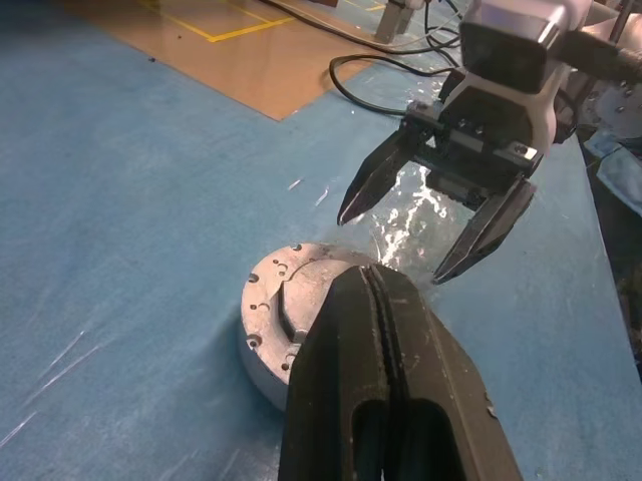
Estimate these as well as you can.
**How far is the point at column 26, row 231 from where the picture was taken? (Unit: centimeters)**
~22.1 centimeters.

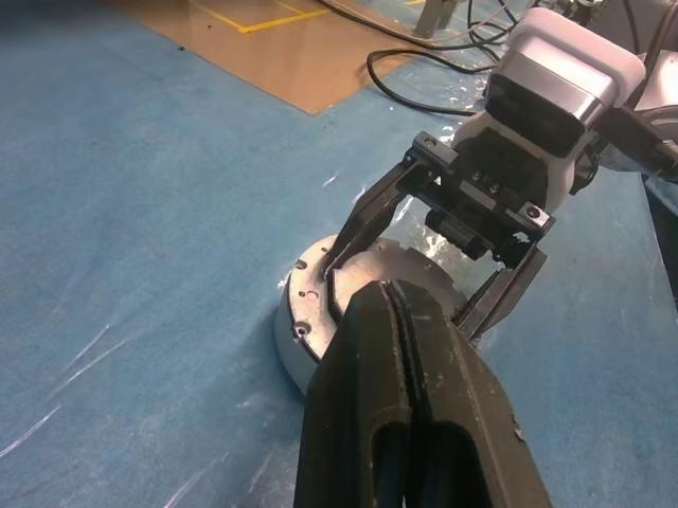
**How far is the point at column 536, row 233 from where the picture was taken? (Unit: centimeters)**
~18.3 centimeters.

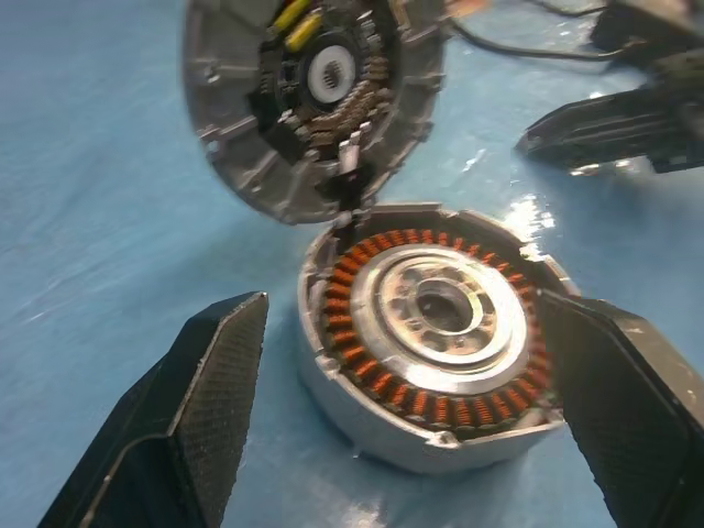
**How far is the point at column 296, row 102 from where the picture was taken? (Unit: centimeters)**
~12.6 centimeters.

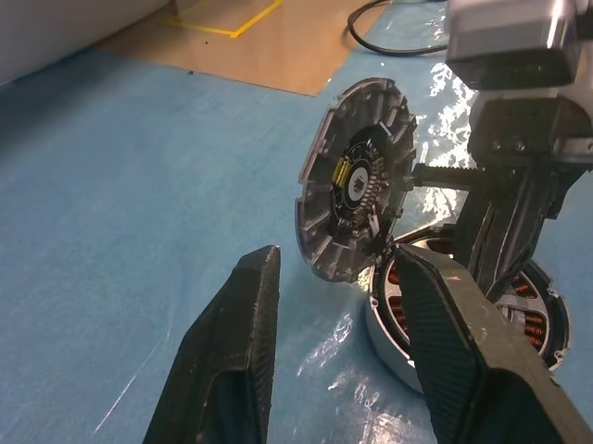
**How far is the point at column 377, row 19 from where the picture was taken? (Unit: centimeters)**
~50.2 centimeters.

